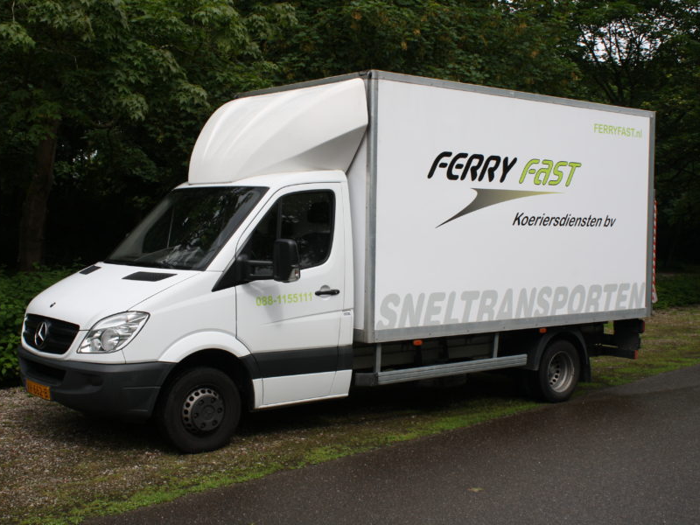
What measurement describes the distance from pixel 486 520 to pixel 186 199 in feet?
12.8

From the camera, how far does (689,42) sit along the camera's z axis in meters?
22.0

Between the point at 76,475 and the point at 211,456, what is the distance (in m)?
1.04

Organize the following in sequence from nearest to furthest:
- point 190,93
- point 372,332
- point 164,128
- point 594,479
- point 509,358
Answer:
point 594,479, point 372,332, point 509,358, point 190,93, point 164,128

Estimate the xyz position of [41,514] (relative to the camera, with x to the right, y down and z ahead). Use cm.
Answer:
(-196, 161, 527)

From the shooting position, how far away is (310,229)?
23.6 feet

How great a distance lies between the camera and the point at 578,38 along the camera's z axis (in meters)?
23.2

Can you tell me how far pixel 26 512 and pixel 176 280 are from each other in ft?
6.62

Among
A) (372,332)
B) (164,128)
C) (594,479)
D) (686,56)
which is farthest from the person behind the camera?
(686,56)

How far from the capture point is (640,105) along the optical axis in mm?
23599

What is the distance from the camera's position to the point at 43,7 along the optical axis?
29.2 feet

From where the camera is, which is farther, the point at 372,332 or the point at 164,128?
the point at 164,128

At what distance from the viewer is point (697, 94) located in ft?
69.6

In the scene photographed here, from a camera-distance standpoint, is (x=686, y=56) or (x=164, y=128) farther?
(x=686, y=56)

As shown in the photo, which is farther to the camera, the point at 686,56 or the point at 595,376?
the point at 686,56

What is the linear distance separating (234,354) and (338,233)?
1.41 meters

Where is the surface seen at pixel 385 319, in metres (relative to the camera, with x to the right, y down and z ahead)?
(0.31, 0.51, 7.38)

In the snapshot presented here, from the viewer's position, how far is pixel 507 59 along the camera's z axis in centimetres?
1700

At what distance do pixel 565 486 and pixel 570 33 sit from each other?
57.4 ft

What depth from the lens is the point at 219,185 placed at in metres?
7.34

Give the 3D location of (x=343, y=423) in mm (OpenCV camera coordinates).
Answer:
(-63, 1531, 7941)

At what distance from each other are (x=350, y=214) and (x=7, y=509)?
3.62 m

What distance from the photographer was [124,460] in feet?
21.3
